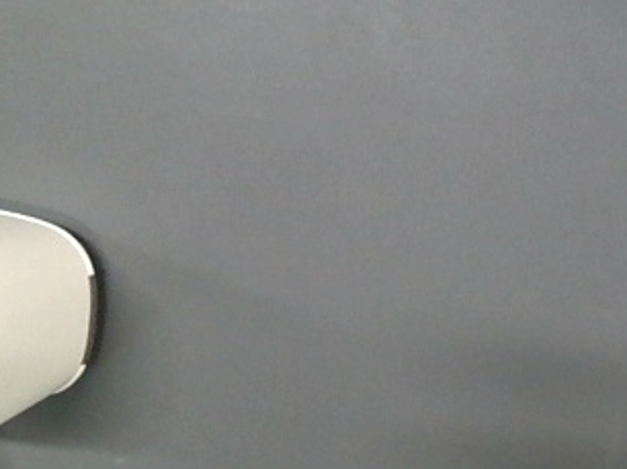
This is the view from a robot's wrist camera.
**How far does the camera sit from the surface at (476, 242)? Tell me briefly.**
Looks like 0.568 m.

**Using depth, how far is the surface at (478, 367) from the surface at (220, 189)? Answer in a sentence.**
I'd say 0.232 m.

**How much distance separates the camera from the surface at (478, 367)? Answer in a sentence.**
I'd say 0.580 m.

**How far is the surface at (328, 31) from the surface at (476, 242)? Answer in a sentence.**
I get 0.182 m.

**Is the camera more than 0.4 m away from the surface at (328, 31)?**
Yes.

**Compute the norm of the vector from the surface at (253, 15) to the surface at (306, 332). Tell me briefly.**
Just about 0.232 m.

